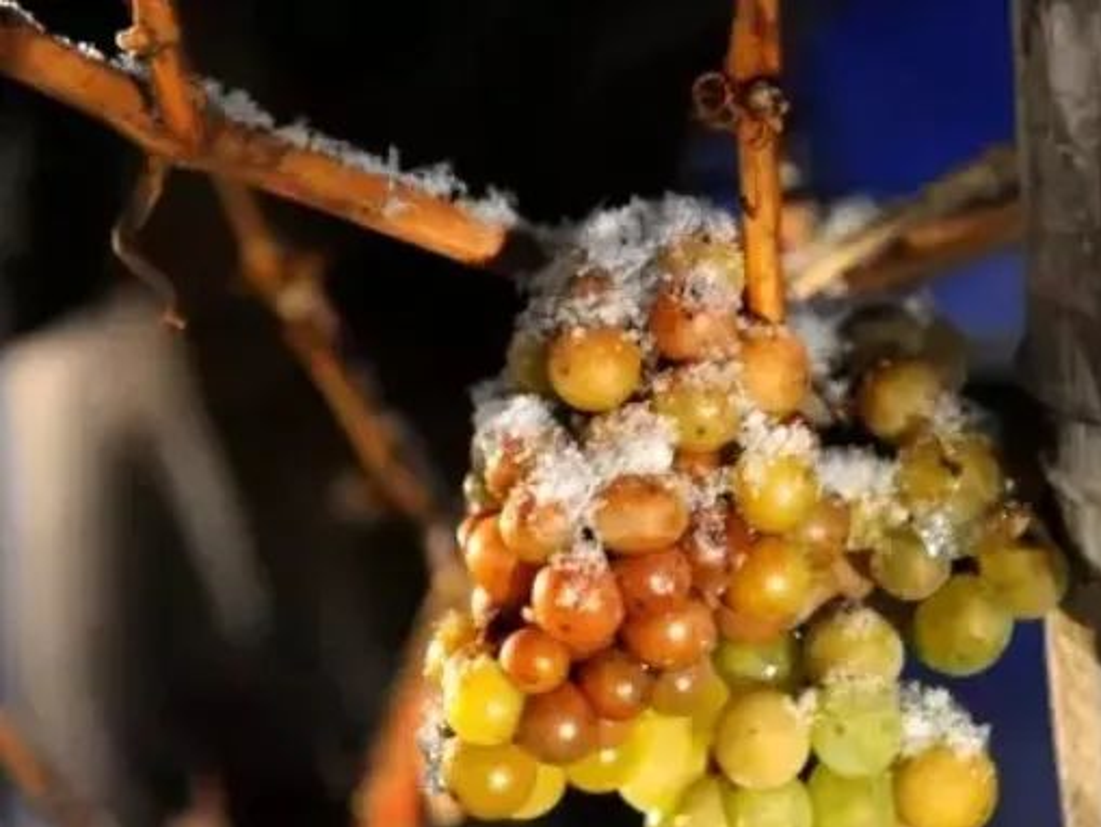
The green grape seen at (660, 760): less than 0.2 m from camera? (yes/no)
no
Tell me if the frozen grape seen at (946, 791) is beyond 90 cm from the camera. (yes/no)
no
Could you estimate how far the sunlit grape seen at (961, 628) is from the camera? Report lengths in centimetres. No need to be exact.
46 cm or so.
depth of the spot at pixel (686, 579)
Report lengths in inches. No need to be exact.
The depth is 17 in.
